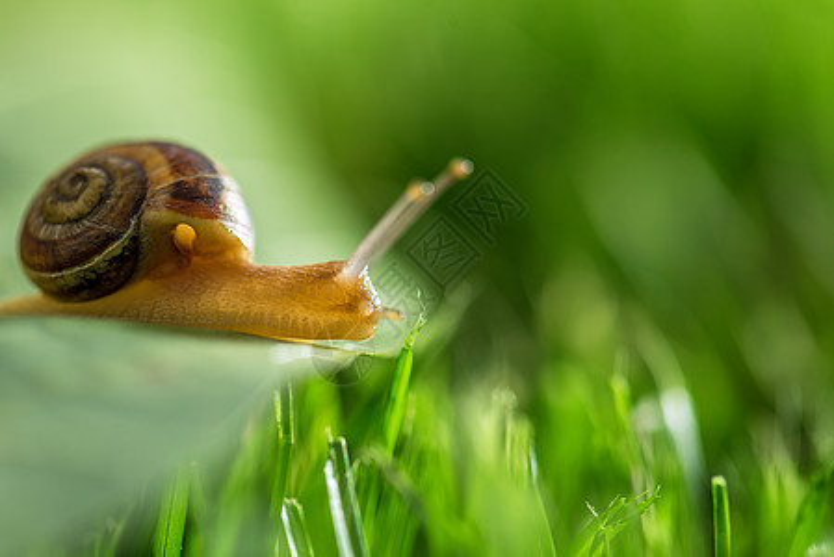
1. Compare the snail shell at x=127, y=218 with the point at x=294, y=238: which one is closer to the camera?
Pretty sure it's the snail shell at x=127, y=218.
2. Compare the point at x=742, y=236 with the point at x=67, y=286: which one is closer to the camera?
Pretty sure it's the point at x=67, y=286.
3. Distance of the point at x=831, y=416 from camera < 8 cm?
No
4. how far is the point at x=294, y=238 from the point at x=742, y=236 in real life
Report lengths in centimetres.
Around 5 cm, point to point.
